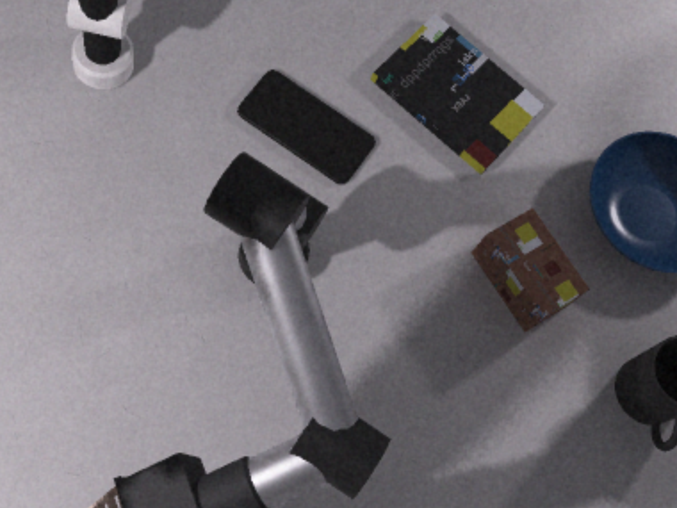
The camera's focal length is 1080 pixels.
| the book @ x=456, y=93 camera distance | 1.28 metres. |
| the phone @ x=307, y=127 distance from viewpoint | 1.24 metres. |
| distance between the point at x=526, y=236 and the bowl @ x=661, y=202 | 0.21 metres. |
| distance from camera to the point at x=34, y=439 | 1.08 metres. |
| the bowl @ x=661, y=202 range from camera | 1.29 metres. |
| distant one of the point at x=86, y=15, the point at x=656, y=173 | The point at x=656, y=173. |
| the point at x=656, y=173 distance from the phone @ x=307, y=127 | 0.42 metres. |
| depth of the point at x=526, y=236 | 1.18 metres. |
